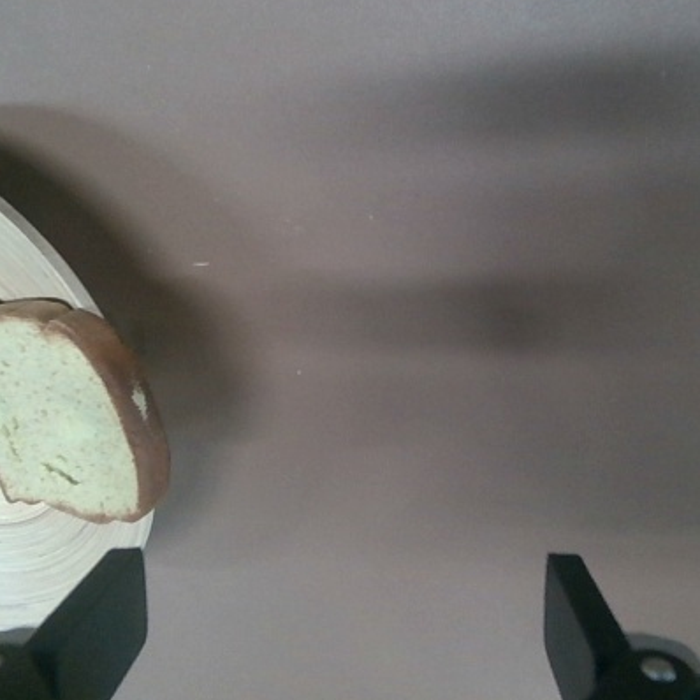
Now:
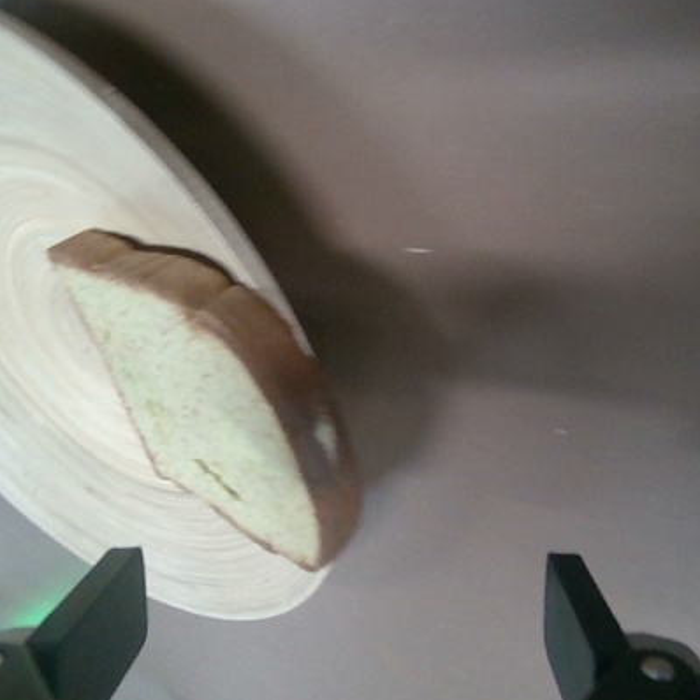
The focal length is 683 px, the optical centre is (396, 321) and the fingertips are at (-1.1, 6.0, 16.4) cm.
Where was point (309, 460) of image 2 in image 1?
[128, 417]
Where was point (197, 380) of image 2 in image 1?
[47, 381]
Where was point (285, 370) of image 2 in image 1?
[111, 354]
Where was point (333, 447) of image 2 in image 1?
[145, 409]
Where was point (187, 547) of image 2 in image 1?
[22, 573]
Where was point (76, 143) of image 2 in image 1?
out of view
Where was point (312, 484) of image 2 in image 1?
[131, 435]
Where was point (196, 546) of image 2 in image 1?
[31, 568]
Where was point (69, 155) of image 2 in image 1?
out of view
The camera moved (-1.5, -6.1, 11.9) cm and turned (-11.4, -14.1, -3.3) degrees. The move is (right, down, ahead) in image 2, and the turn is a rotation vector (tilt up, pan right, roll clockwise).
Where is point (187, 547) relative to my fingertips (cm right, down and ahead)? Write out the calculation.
Same point in image 1: (22, 573)
Lens distortion: small
Corrected for the turn = (22, 573) rotated by (11.4, 14.1, 3.3) degrees = (222, 397)
Parallax in y = 397 - 547 = -150 px
Pixels from centre = 397 - 321 = 76 px
Depth = (focal length * move down - pixels from centre * move ahead) / parallax = (683 * (-6.1) - 76 * 11.9) / (-150) = (-4166.3 - 904.4) / (-150) = -5070.7 / (-150) = 33.8 cm
Right of the camera = (x - centre x) * depth / focal length = (187 - 396) * 33.8 / 683 = -10.3 cm
Down from the camera = (y - centre y) * depth / focal length = (547 - 321) * 33.8 / 683 = 11.2 cm
Offset = (right, down, depth) - fingertips = (-10.3, 11.2, 33.8) - (-1.1, 6.0, 16.4) = (-9.2, 5.2, 17.4) cm
Between the fingers? no
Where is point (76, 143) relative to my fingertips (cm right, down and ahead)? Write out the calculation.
Same point in image 1: out of view, so can't triangulate
Depth: about 23.6 cm
Right of the camera: about -11.2 cm
Down from the camera: about -6.2 cm
Offset = (right, down, depth) - fingertips = (-11.2, -6.2, 23.6) - (-1.1, 6.0, 16.4) = (-10.1, -12.2, 7.2) cm
Between the fingers? no
